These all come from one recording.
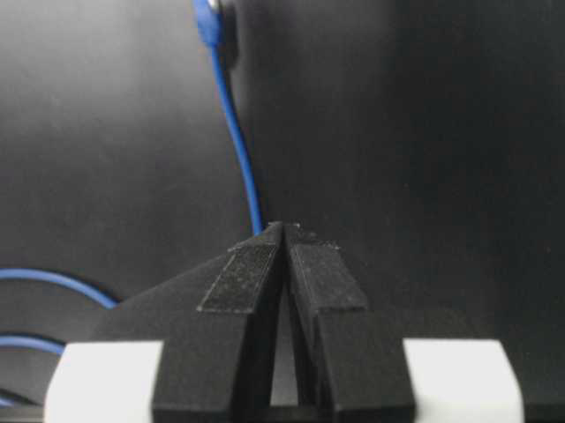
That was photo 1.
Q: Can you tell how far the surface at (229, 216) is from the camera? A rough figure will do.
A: 292 mm
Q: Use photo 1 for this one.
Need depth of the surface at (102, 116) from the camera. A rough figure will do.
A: 304 mm
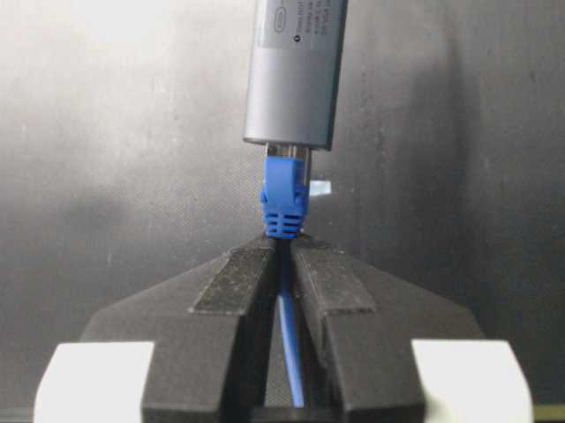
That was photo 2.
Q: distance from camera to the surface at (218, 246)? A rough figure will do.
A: 225 mm
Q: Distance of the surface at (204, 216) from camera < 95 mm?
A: No
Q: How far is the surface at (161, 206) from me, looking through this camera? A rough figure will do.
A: 232 mm
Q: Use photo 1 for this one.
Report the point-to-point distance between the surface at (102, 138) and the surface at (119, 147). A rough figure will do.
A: 11 mm
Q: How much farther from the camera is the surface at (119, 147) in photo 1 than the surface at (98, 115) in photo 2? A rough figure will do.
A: 54 mm
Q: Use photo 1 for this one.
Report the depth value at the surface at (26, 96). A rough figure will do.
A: 310 mm
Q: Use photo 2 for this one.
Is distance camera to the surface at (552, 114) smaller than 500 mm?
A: Yes
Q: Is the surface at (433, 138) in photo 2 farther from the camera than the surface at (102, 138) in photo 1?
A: No
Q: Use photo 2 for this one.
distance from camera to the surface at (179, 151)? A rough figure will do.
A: 238 mm
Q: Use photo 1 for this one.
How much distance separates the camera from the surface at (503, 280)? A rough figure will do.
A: 276 mm
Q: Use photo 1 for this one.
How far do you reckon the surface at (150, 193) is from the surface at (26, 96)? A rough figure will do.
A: 89 mm
